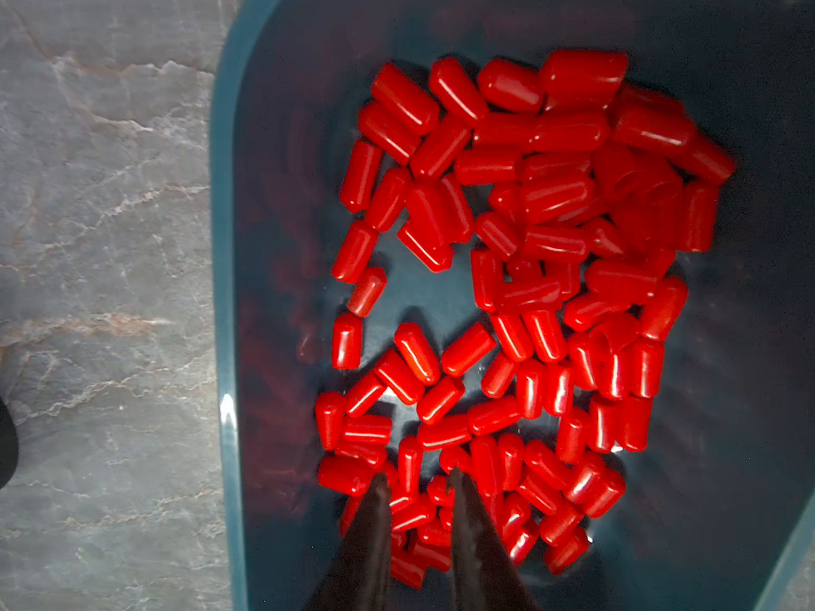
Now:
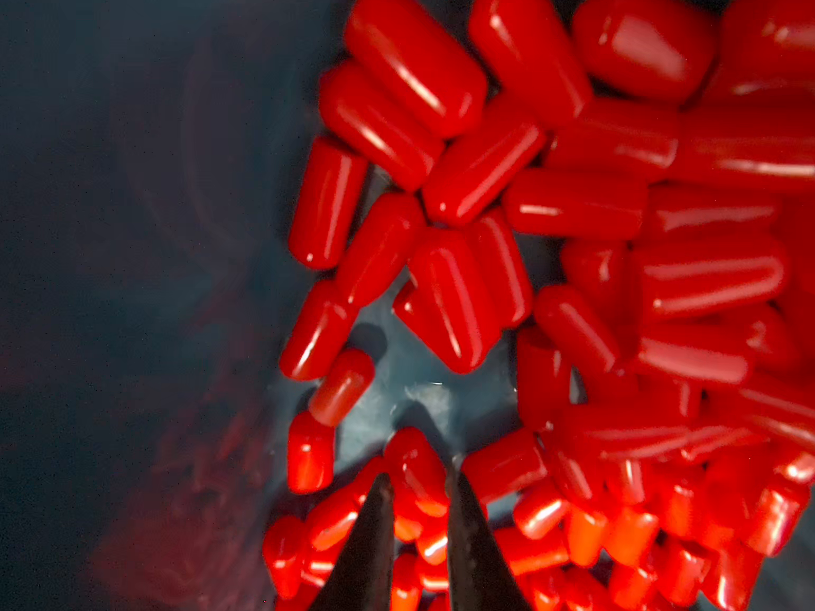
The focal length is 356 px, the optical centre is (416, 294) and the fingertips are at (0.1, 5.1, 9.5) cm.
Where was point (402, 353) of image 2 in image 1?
[402, 270]
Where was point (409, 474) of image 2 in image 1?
[408, 351]
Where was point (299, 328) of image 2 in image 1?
[343, 248]
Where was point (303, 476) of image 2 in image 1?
[342, 355]
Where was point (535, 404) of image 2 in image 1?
[483, 291]
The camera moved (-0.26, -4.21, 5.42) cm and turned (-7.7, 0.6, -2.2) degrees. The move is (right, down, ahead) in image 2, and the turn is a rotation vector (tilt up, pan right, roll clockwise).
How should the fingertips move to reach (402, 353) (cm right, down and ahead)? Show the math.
In image 1: (402, 270)
Lens distortion: small
Corrected for the turn = (402, 270) rotated by (7.7, -0.6, 2.2) degrees = (400, 221)
Parallax in y = 221 - 353 = -132 px
Pixels from centre = 221 - 294 = -73 px
Depth = (focal length × move down - pixels from centre × move ahead) / parallax = (356 × (-4.21) - (-73) × 5.42) / (-132) = (-1498.76 - (-395.66)) / (-132) = -1103.1 / (-132) = 8.4 cm
Right of the camera = (x - centre x) × depth / focal length = (402 - 416) × 8.4 / 356 = -0.3 cm
Down from the camera = (y - centre y) × depth / focal length = (353 - 294) × 8.4 / 356 = 1.4 cm
Offset = (right, down, depth) - fingertips = (-0.3, 1.4, 8.4) - (0.1, 5.1, 9.5) = (-0.4, -3.7, -1.1) cm
Is that point where the fingertips would close? no
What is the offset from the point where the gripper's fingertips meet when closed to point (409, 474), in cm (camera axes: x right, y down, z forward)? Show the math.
In image 1: (408, 351)
Lens distortion: small
Corrected for the turn = (408, 351) rotated by (7.7, -0.6, 2.2) degrees = (403, 302)
Parallax in y = 302 - 474 = -172 px
Pixels from centre = 302 - 294 = 8 px
Depth = (focal length × move down - pixels from centre × move ahead) / parallax = (356 × (-4.21) - 8 × 5.42) / (-172) = (-1498.76 - 43.36) / (-172) = -1542.12 / (-172) = 9.0 cm
Right of the camera ≈ -0.2 cm
Down from the camera ≈ 4.2 cm
Offset = (right, down, depth) - fingertips = (-0.2, 4.2, 9.0) - (0.1, 5.1, 9.5) = (-0.3, -0.9, -0.5) cm
Is that point where the fingertips would close? maybe
